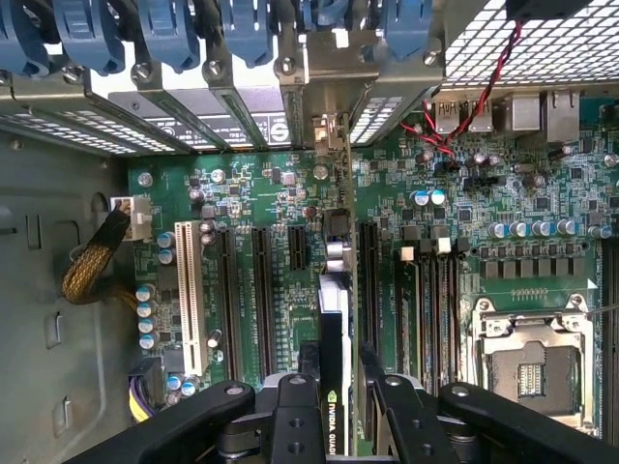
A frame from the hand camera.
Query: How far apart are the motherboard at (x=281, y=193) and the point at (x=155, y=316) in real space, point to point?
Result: 10.1 cm
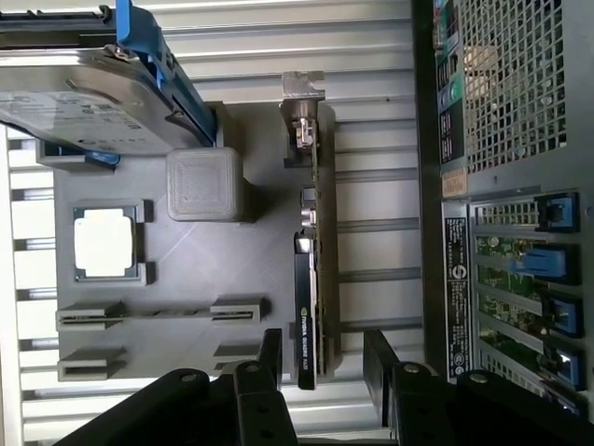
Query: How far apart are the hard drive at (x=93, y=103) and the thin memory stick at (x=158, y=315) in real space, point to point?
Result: 16.3 cm
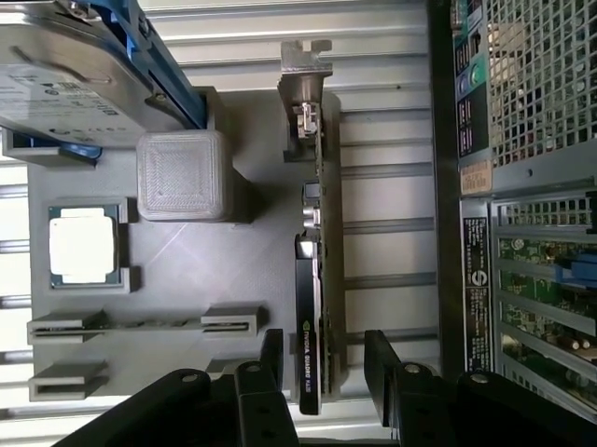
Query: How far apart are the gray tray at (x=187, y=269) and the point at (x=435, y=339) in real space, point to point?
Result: 18.1 cm
